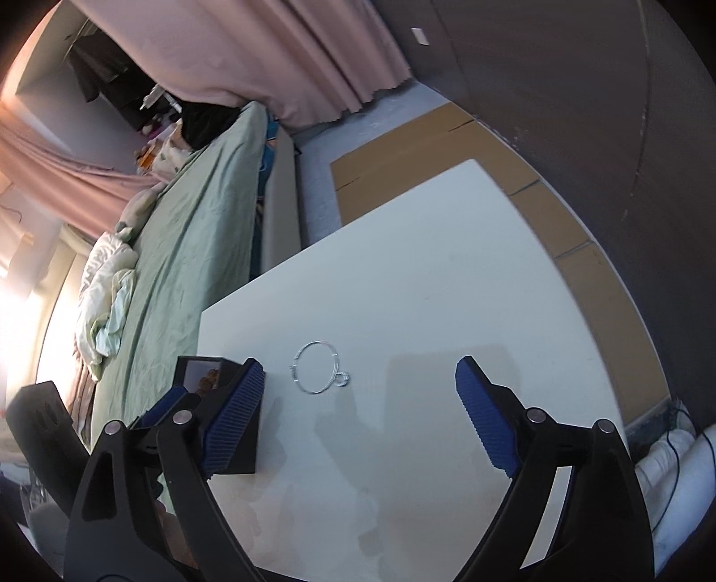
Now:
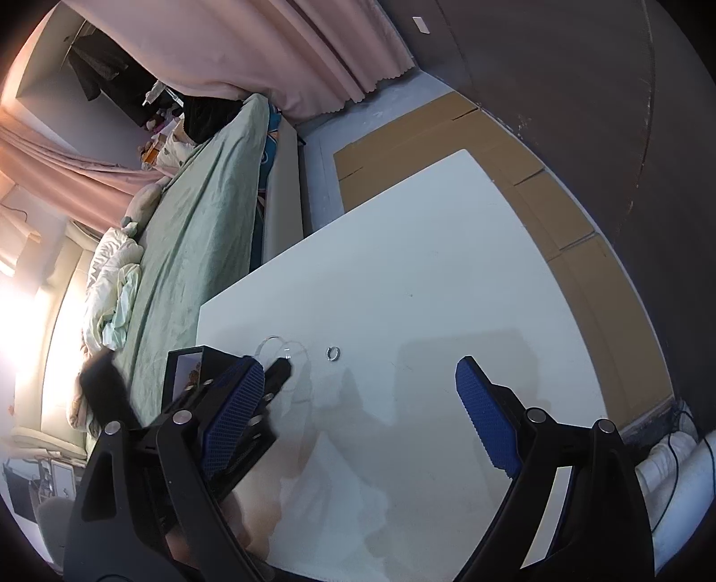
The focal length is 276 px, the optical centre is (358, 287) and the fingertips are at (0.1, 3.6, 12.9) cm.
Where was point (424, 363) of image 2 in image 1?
[432, 368]
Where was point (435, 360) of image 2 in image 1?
[444, 365]
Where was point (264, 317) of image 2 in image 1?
[267, 322]
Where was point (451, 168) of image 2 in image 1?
[459, 177]
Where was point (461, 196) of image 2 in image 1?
[472, 203]
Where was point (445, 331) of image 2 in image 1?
[454, 337]
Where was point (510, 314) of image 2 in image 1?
[520, 318]
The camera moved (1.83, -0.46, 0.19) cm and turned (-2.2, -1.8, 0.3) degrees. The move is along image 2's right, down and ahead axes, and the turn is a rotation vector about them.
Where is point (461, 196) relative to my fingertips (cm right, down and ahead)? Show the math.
Same point in image 1: (472, 203)
Lens distortion: too large to triangulate
Depth by eye ≈ 22.7 cm
Right of the camera ≈ 9.2 cm
Down from the camera ≈ -8.2 cm
Offset = (right, down, depth) - fingertips = (9.2, -8.2, 22.7) - (0.1, 3.6, 12.9) = (9.1, -11.8, 9.8) cm
Between the fingers? no
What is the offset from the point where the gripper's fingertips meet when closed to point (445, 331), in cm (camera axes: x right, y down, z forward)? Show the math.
Same point in image 1: (454, 337)
Lens distortion: too large to triangulate
Depth by eye ≈ 19.2 cm
Right of the camera ≈ 6.3 cm
Down from the camera ≈ 3.2 cm
Offset = (right, down, depth) - fingertips = (6.3, 3.2, 19.2) - (0.1, 3.6, 12.9) = (6.2, -0.4, 6.3) cm
Between the fingers? no
